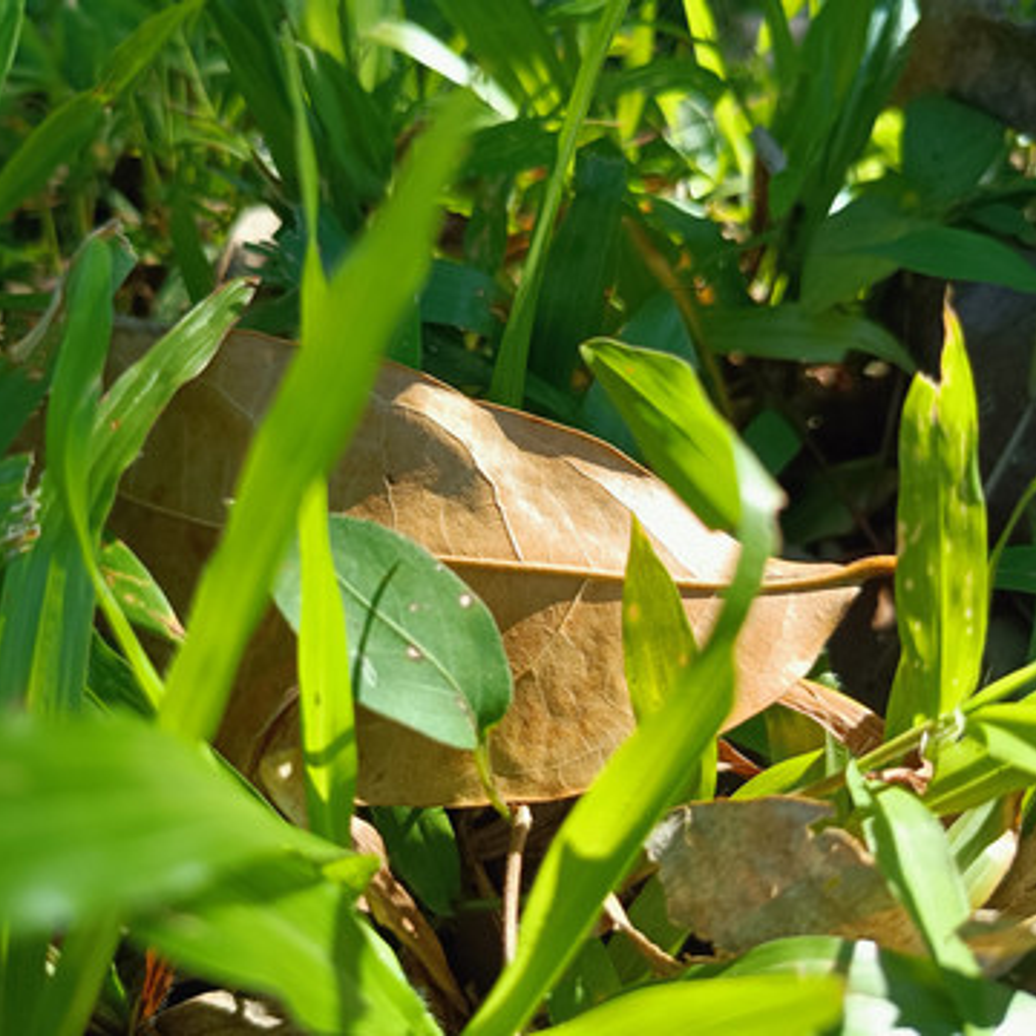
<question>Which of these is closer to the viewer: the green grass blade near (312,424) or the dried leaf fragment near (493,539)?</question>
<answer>The green grass blade.</answer>
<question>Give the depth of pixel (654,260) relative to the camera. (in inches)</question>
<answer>About 19.2 in.</answer>
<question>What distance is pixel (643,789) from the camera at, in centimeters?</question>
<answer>About 31.3 cm.</answer>
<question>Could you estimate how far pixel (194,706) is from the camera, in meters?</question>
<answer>About 0.294 m.</answer>
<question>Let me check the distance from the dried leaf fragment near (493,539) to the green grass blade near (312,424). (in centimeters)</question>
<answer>About 12.7 cm.</answer>
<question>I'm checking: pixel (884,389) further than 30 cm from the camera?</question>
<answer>Yes.</answer>
